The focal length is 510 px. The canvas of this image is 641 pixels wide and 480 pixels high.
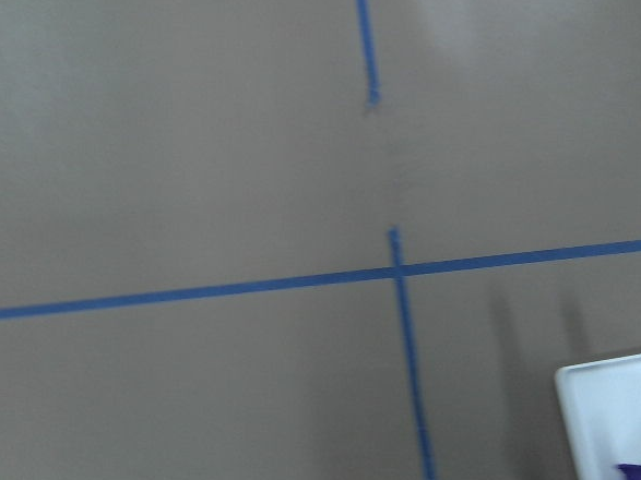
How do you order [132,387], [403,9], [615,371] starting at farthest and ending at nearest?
[132,387] > [403,9] > [615,371]

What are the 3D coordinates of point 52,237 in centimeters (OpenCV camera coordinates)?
(-23.5, -0.2, 45.0)

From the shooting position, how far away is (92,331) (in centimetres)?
44.5

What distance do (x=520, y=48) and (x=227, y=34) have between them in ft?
0.784

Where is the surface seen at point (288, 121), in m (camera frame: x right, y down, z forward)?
(-0.026, -0.098, 0.422)

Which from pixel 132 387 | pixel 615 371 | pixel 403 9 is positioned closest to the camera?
pixel 615 371

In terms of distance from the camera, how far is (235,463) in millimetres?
427

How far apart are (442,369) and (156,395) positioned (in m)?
0.242

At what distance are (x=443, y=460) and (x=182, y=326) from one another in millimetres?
241

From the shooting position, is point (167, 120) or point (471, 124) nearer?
point (471, 124)

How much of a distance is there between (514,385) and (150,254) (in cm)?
31.9

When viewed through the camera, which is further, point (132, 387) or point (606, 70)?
point (132, 387)

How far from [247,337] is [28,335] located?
0.198 meters

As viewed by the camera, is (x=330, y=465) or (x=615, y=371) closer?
(x=615, y=371)

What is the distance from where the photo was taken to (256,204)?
0.426 metres

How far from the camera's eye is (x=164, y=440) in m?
0.436

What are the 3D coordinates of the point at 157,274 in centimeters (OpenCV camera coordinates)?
(-13.9, 2.9, 43.7)

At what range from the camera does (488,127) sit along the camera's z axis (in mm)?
401

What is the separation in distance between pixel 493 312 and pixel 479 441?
0.339ft

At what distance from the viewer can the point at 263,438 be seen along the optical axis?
1.392 ft

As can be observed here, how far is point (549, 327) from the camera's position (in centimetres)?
39.4

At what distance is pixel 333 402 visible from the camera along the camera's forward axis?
417 millimetres

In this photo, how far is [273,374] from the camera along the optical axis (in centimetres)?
42.3
